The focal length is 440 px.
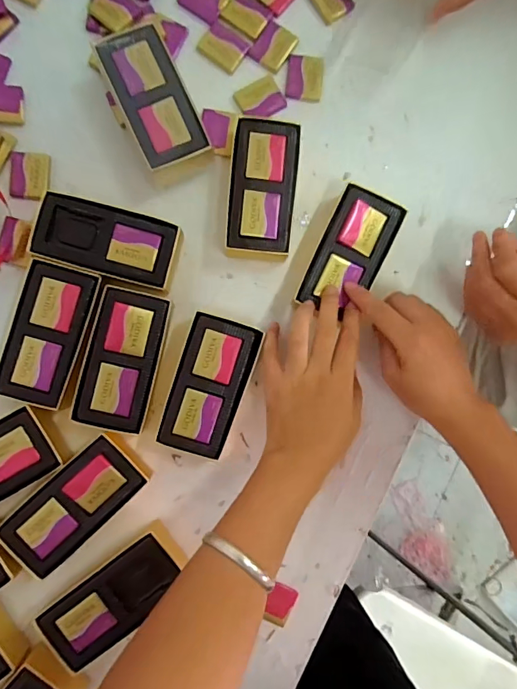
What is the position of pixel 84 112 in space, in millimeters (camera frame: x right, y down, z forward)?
(-156, -209, 398)

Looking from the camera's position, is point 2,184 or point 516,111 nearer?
point 2,184

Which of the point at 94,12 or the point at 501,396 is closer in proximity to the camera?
the point at 94,12

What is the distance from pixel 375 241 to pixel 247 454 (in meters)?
0.215

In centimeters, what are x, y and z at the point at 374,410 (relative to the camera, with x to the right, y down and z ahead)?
(10.6, 6.0, 40.4)

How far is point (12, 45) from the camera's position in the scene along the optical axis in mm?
389

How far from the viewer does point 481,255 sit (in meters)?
0.356

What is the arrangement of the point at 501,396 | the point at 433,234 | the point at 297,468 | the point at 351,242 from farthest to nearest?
the point at 501,396, the point at 433,234, the point at 351,242, the point at 297,468

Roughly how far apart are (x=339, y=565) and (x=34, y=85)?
0.506m

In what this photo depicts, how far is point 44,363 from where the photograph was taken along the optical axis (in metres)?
0.357

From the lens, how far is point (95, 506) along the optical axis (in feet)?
1.168

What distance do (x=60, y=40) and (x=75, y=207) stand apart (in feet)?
0.526

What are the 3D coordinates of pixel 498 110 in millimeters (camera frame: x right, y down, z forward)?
(233, -227, 429)

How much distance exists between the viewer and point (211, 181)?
398mm

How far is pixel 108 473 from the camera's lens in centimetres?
35.4

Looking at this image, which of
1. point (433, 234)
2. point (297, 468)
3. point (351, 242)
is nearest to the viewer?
point (297, 468)

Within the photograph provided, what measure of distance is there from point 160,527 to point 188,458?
0.210ft

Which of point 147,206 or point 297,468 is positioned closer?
point 297,468

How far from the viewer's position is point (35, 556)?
1.149 feet

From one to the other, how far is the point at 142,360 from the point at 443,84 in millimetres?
385

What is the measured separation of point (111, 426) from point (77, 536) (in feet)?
0.298

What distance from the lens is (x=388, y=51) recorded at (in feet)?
1.355

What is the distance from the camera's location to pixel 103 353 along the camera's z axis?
358 mm
